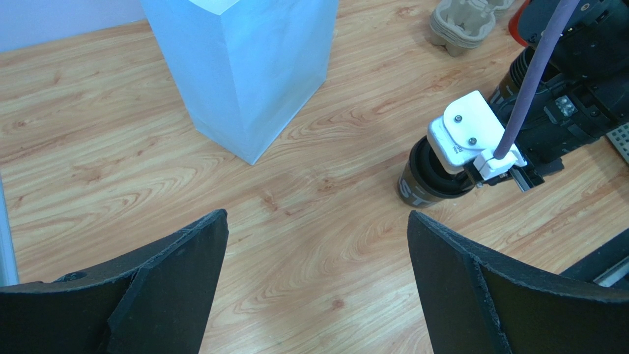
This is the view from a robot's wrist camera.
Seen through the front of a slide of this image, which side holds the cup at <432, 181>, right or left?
right
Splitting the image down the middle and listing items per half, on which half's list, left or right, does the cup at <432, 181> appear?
right
